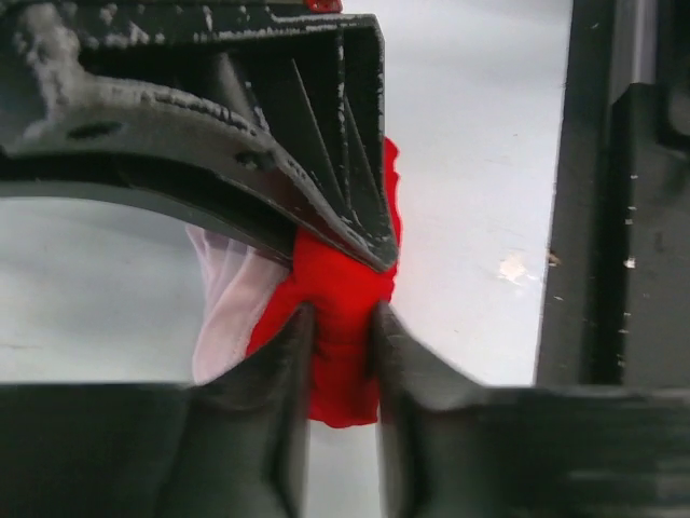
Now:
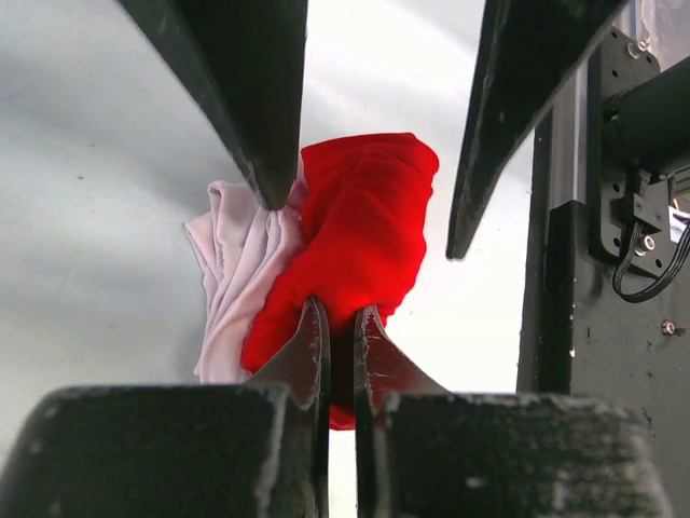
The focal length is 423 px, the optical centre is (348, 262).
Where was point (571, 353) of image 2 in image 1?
[628, 264]
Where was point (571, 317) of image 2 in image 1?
[629, 222]
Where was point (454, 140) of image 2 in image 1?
[457, 50]
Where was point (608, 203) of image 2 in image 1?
[685, 72]
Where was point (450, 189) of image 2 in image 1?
[451, 101]
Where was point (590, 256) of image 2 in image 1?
[661, 145]
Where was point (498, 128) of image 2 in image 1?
moved
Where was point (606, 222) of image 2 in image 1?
[681, 98]
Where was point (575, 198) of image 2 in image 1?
[636, 80]
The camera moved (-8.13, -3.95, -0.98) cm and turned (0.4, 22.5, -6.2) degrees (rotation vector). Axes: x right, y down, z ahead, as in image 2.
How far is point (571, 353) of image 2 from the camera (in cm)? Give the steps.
Match in image 1: (628, 264)
Lens distortion: small
Corrected for the turn = (628, 264) rotated by (-0.4, -22.5, 6.2) degrees = (429, 284)
Disparity in x = 429 - 571 = -142 px
Pixels from centre = 429 - 348 = 81 px
Depth = (focal length * move right - pixels from centre * move ahead) / disparity = (423 * (-8.13) - 81 * (-0.98)) / (-142) = (-3438.99 - (-79.38)) / (-142) = -3359.61 / (-142) = 23.7 cm
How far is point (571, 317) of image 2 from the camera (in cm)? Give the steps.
Match in image 1: (629, 222)
Lens distortion: small
Corrected for the turn = (629, 222) rotated by (-0.4, -22.5, 6.2) degrees = (433, 249)
Disparity in x = 433 - 571 = -138 px
Pixels from centre = 433 - 348 = 85 px
Depth = (focal length * move right - pixels from centre * move ahead) / disparity = (423 * (-8.13) - 85 * (-0.98)) / (-138) = (-3438.99 - (-83.3)) / (-138) = -3355.69 / (-138) = 24.3 cm
